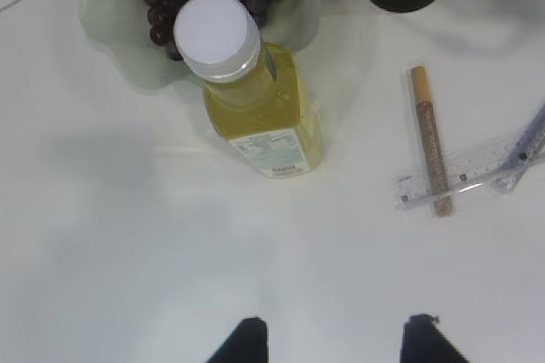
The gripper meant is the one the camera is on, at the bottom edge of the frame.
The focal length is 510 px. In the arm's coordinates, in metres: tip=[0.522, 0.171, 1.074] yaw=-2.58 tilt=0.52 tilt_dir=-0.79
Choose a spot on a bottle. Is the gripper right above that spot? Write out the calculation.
Bottle: pixel (256, 104)
Going straight down, the gripper lands at: (374, 309)
Offset right in the picture ≈ -0.063 m
Offset up in the picture ≈ 0.122 m
Picture right, in the arm's axes = (cos(yaw), sin(yaw)) = (cos(-2.58), sin(-2.58)) = (-0.846, -0.533)
Picture up, in the arm's axes = (-sin(yaw), cos(yaw)) = (0.533, -0.846)
Move = offset right * picture right + offset up * picture up = -0.063 * (-0.846, -0.533) + 0.122 * (0.533, -0.846) = (0.118, -0.070) m
Goal = tip + move = (0.522, 0.171) + (0.118, -0.070) = (0.640, 0.101) m
Length of the move = sqrt(0.118^2 + (-0.070)^2) = 0.137 m
Lined up (within 0.02 m)? 0.137 >= 0.02, so no
